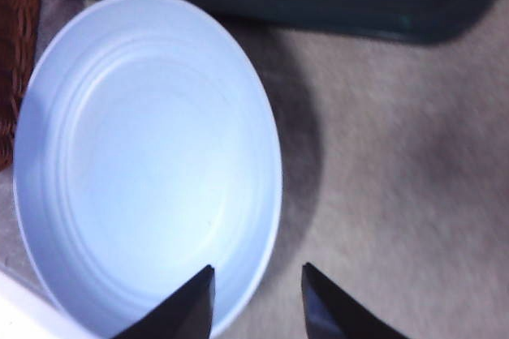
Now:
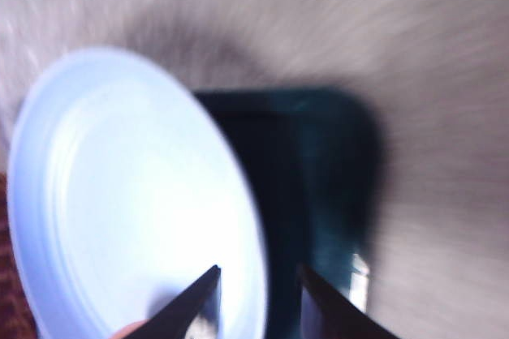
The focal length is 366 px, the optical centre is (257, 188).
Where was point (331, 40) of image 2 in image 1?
out of view
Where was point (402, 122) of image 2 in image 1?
out of view
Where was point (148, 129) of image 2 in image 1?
out of view
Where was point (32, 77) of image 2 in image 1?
out of view
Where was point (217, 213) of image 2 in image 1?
out of view
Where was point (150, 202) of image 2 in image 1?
out of view
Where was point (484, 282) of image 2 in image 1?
out of view
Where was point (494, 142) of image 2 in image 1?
out of view
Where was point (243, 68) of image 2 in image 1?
out of view
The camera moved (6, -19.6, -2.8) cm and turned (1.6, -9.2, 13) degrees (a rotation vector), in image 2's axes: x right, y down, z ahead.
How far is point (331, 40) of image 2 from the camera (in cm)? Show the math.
Match in image 1: out of view, so can't triangulate
Depth ≈ 14.5 cm
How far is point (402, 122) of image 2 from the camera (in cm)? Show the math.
Match in image 1: out of view, so can't triangulate
Depth ≈ 13.6 cm
